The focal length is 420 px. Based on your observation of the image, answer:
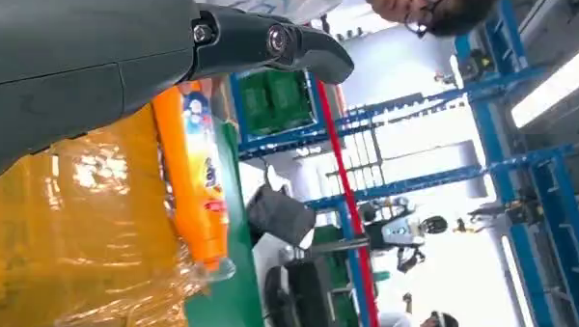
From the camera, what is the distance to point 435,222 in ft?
12.03

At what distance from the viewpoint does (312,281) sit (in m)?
0.97

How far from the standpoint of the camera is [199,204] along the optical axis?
52.5cm

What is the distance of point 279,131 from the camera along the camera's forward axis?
2.71 metres
